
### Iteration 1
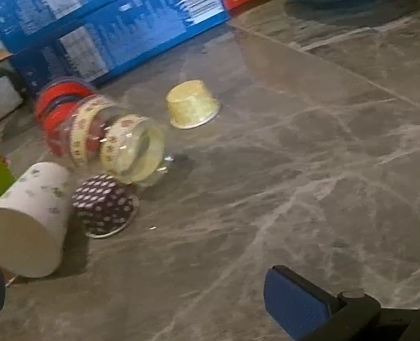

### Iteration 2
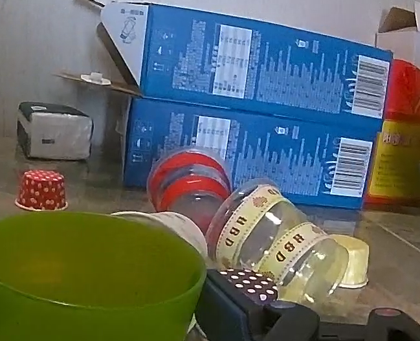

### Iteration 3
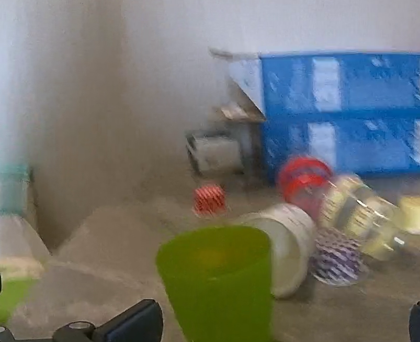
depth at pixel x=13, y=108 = 0.888 m
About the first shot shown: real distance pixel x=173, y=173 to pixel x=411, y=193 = 0.189 m
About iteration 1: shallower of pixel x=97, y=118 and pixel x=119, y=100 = pixel x=97, y=118
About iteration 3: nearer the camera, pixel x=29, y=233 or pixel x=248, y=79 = pixel x=248, y=79
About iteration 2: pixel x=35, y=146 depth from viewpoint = 0.603 m
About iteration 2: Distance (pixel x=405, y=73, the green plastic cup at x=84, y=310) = 0.615 m
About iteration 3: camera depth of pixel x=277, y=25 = 0.802 m
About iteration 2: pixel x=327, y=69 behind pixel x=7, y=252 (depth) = 0.416 m
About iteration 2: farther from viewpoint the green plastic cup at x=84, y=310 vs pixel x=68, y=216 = pixel x=68, y=216
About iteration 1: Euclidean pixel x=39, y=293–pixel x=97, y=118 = 0.148 m
